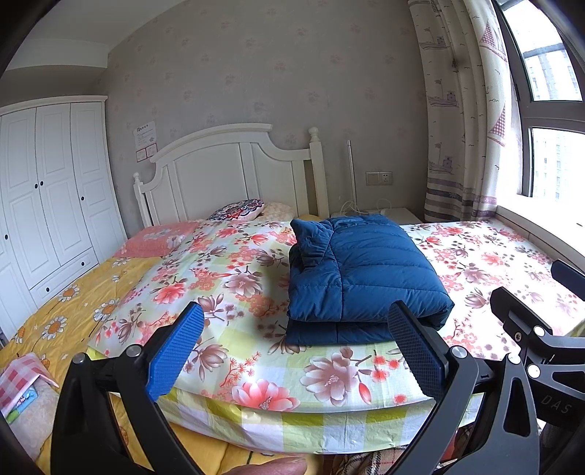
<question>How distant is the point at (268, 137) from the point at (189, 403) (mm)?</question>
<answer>Looks like 1406 millimeters.</answer>
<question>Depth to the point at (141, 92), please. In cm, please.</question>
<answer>It's roughly 131.2 centimeters from the lens.</answer>
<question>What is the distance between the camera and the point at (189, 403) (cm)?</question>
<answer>About 24.2 centimeters.</answer>
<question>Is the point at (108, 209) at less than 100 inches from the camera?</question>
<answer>Yes</answer>
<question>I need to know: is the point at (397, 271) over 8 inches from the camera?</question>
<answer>Yes</answer>
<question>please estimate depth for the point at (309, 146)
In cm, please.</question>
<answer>I'd estimate 128.9 centimeters.</answer>
